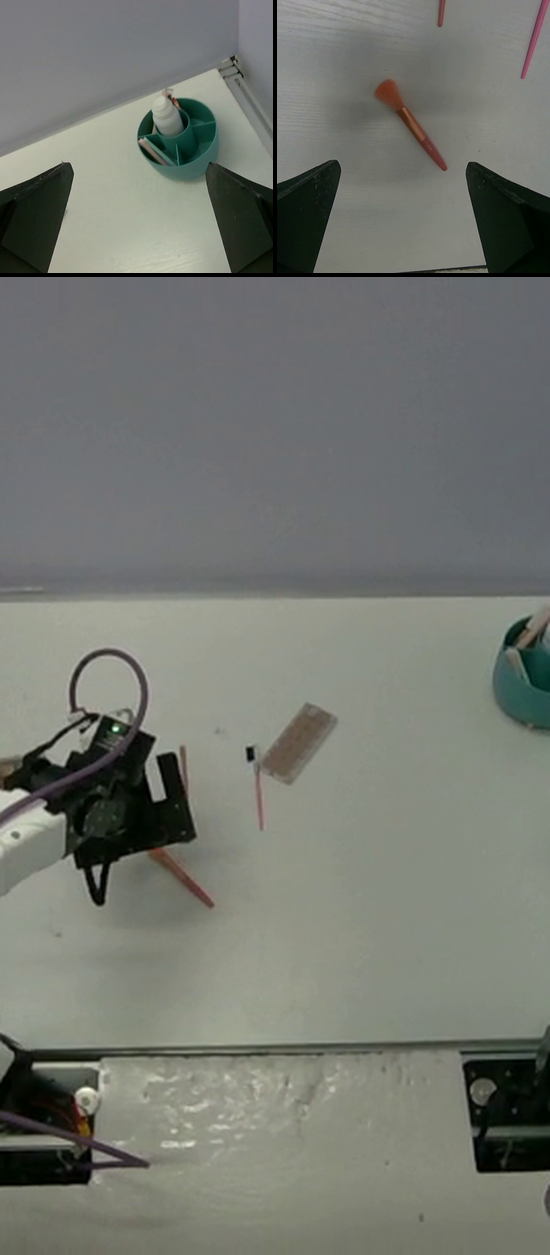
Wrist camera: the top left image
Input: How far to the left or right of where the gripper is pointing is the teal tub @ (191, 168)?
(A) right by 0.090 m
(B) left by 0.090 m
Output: A
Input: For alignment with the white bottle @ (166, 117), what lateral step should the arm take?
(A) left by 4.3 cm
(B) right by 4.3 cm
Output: B
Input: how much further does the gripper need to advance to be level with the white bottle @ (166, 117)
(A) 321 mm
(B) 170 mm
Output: B
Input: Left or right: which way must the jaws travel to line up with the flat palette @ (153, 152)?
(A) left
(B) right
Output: B
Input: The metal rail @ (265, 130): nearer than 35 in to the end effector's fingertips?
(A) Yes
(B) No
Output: A
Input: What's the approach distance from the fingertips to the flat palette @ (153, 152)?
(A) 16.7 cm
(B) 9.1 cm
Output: A
